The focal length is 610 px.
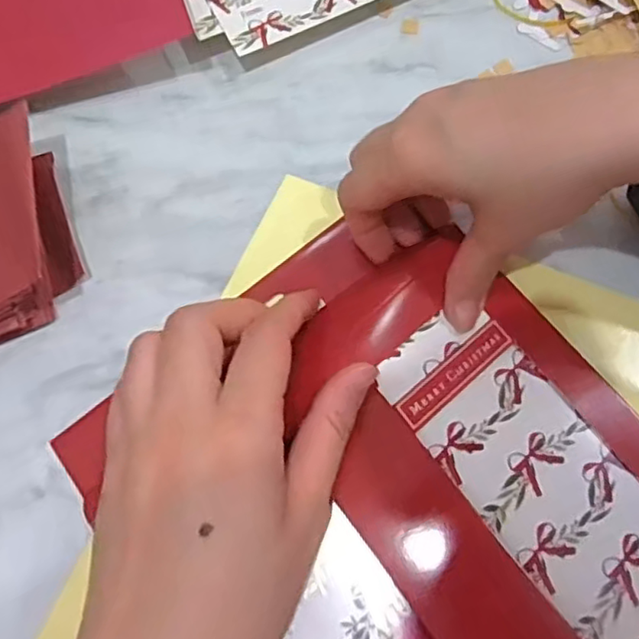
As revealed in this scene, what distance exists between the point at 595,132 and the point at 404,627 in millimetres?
195

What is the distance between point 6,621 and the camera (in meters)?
0.30

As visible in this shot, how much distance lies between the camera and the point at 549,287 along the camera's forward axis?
0.29 meters

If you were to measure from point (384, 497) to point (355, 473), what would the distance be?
0.01 meters

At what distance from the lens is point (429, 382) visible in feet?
0.89

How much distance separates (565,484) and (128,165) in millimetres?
263

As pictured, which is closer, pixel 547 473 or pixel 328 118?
pixel 547 473

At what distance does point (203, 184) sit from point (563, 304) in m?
0.20

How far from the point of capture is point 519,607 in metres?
0.25

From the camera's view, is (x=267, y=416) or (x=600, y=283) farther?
(x=600, y=283)

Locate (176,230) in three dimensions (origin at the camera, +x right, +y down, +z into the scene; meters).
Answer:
(-0.070, -0.048, 0.328)

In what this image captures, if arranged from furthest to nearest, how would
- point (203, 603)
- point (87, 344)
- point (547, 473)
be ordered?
point (87, 344) → point (547, 473) → point (203, 603)

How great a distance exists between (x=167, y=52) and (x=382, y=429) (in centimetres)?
24.1

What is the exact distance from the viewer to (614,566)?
0.814ft

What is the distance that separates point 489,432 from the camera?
26.6cm

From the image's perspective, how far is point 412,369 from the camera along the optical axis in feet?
0.90

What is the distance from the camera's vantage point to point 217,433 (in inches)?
9.30

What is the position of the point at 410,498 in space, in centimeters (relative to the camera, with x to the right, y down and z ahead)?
(3.9, 6.9, 26.2)

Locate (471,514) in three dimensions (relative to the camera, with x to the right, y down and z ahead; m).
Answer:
(0.063, 0.075, 0.257)

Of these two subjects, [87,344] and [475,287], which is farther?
[87,344]

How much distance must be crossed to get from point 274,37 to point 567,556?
28.7 centimetres

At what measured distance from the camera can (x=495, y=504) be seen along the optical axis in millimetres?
260

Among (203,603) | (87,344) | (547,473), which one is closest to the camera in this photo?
(203,603)
